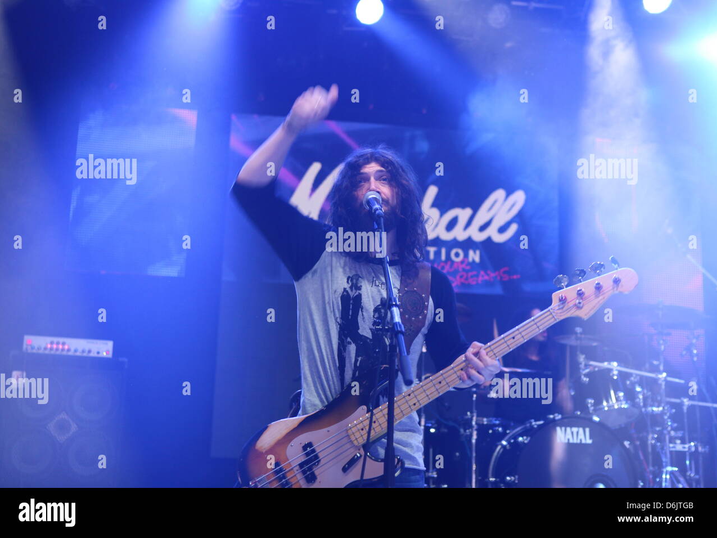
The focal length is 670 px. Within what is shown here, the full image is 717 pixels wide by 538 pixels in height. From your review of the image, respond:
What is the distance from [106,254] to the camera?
5.40m

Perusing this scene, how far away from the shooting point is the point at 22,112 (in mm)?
5529

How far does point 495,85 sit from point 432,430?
2890 millimetres

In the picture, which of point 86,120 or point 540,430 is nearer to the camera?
point 540,430

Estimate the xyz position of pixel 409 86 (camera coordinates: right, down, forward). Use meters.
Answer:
(0.43, -1.55, 5.71)

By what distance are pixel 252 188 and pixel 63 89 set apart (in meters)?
2.72

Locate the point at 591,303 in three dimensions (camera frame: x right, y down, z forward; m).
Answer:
(1.44, 0.21, 4.15)

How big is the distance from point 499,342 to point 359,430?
1011 mm

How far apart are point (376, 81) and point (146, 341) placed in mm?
2867

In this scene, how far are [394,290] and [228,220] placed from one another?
6.91ft

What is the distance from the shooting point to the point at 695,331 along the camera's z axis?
5.46 metres

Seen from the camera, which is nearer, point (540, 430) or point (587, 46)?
point (540, 430)

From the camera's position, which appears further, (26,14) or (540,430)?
(26,14)

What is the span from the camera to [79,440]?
191 inches

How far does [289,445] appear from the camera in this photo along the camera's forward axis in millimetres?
3592

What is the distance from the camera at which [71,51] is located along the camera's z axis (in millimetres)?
5604

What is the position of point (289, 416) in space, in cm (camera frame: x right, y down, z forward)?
(-40, 86, 392)

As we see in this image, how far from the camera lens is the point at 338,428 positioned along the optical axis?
358 centimetres

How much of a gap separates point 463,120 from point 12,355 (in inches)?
158

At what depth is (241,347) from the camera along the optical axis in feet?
17.8

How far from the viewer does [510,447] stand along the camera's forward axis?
4735mm
